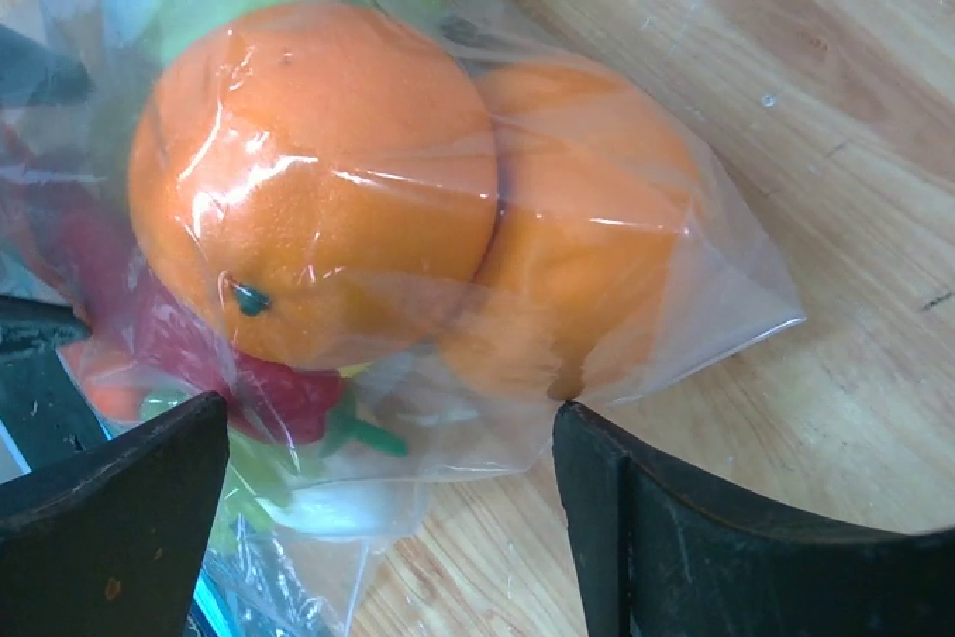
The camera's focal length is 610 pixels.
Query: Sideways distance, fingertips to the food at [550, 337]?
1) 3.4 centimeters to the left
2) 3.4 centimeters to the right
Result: 2
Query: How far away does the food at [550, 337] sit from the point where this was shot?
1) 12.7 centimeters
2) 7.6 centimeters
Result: 1
